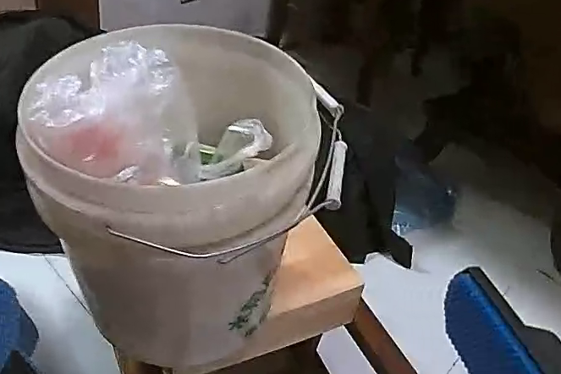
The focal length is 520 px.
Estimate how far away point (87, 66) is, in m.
0.47
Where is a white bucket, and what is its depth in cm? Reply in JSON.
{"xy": [169, 310], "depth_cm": 39.7}
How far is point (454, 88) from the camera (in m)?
1.58
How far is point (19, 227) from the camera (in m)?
1.01
